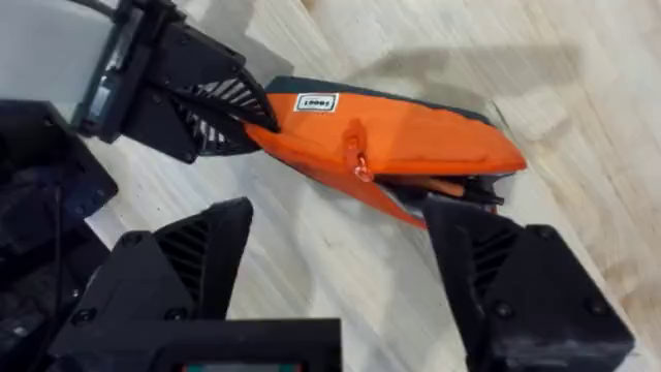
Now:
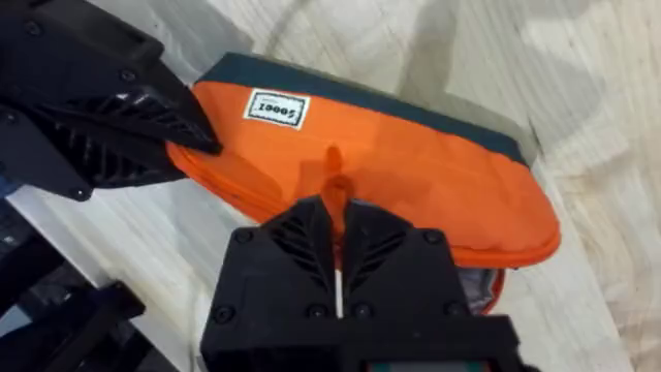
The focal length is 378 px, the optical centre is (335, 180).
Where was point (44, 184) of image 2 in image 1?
[168, 149]
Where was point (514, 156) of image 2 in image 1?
[486, 122]
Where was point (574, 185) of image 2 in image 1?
[535, 148]
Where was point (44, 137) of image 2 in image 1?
[175, 112]
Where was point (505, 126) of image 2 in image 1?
[477, 109]
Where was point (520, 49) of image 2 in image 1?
[477, 53]
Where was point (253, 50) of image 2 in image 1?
[294, 73]
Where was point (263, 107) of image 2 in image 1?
[307, 103]
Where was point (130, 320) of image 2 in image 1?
hidden
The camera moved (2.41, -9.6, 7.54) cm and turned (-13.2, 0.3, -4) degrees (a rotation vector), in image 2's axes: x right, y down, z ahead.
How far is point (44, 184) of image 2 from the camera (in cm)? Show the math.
In image 1: (168, 149)
Lens distortion: small
With the camera's turn undone = (168, 149) rotated by (13.2, -0.3, 4) degrees = (163, 45)
Shift in y = 45 − 184 = -139 px
Pixels from centre = 45 − 180 = -135 px
Depth = (focal length × move down − pixels from centre × move ahead) ÷ shift = (378 × (-9.6) − (-135) × 7.54) ÷ (-139) = (-3628.8 − (-1017.9)) ÷ (-139) = -2610.9 ÷ (-139) = 18.8 cm
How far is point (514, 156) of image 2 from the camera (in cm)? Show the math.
In image 1: (486, 122)
Lens distortion: small
With the camera's turn undone = (486, 122) rotated by (13.2, -0.3, 4) degrees = (500, 40)
Shift in y = 40 − 156 = -116 px
Pixels from centre = 40 − 180 = -140 px
Depth = (focal length × move down − pixels from centre × move ahead) ÷ shift = (378 × (-9.6) − (-140) × 7.54) ÷ (-116) = (-3628.8 − (-1055.6)) ÷ (-116) = -2573.2 ÷ (-116) = 22.2 cm
